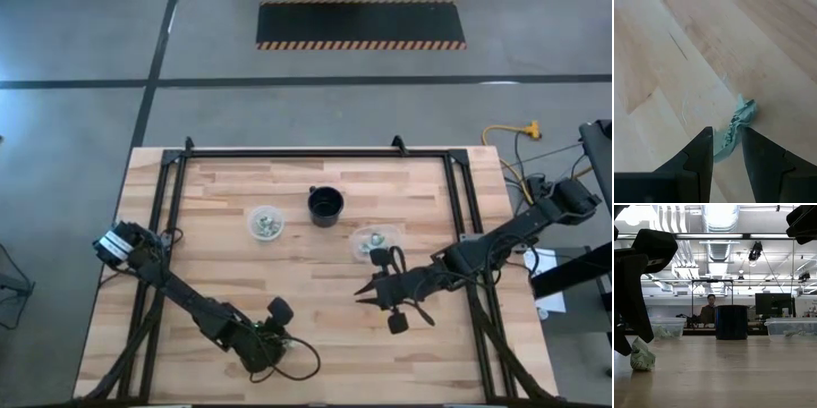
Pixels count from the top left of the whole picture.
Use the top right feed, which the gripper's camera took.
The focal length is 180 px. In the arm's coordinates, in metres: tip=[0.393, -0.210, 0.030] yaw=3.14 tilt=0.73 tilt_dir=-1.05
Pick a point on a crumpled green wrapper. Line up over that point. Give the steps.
Crumpled green wrapper: at (735, 125)
Going straight down, the gripper lands at: (732, 136)
Error right in the picture ≈ 0.003 m
Error up in the picture ≈ 0.007 m
Picture right, in the arm's axes = (cos(yaw), sin(yaw)) = (cos(3.14), sin(3.14)) = (-1.000, 0.002)
Picture up, in the arm's axes = (-sin(yaw), cos(yaw)) = (-0.002, -1.000)
Move = error right * picture right + error up * picture up = 0.003 * (-1.000, 0.002) + 0.007 * (-0.002, -1.000) = (-0.003, -0.007) m
Target = tip + move = (0.393, -0.210) + (-0.003, -0.007) = (0.390, -0.217) m
Distance to move = sqrt((-0.003)^2 + (-0.007)^2) = 0.008 m
Lined up before moving (within 0.02 m)? 0.008 < 0.02, so yes
